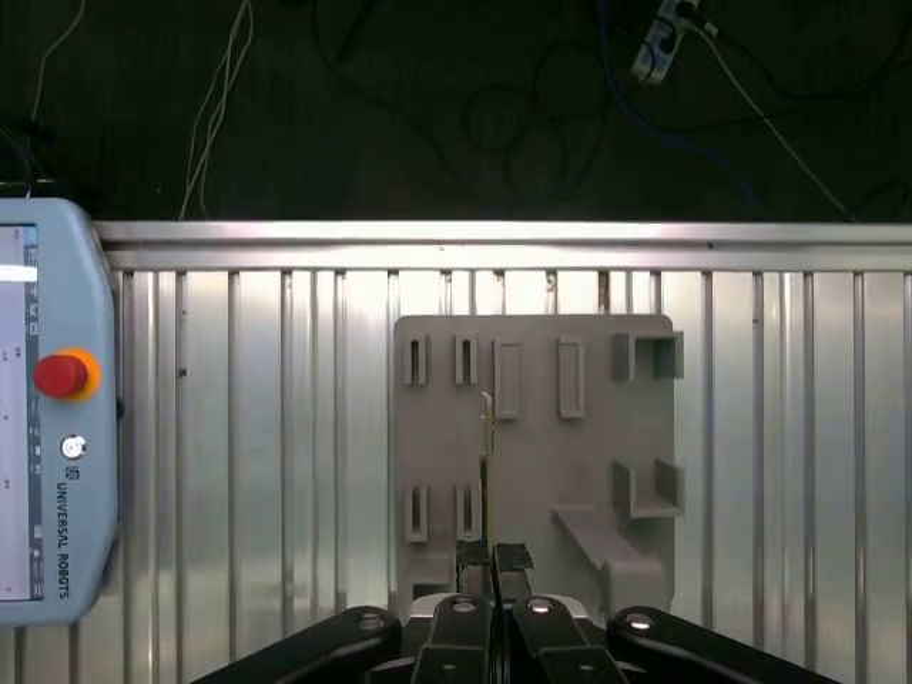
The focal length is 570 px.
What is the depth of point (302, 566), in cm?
42.2
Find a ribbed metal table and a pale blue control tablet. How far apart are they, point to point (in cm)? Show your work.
Ribbed metal table: pixel (255, 428), depth: about 42.2 cm
Pale blue control tablet: pixel (59, 428), depth: about 38.6 cm
Difference in the image plane: about 12.5 cm
Depth difference = 42.2 - 38.6 = 3.6 cm
Straight-line distance = sqrt(difference in the image plane^2 + depth difference^2) = sqrt(12.5^2 + 3.6^2) = 13.0 cm
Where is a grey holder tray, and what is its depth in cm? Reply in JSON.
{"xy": [540, 470], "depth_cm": 41.8}
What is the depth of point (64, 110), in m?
1.256
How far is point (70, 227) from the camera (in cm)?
38.8
